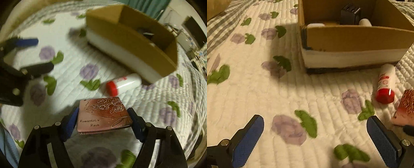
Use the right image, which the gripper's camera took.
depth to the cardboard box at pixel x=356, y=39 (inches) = 6
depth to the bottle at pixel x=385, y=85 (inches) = 7
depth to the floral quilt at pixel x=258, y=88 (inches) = 6
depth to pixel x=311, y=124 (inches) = 6
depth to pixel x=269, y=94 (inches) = 6
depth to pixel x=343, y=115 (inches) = 7
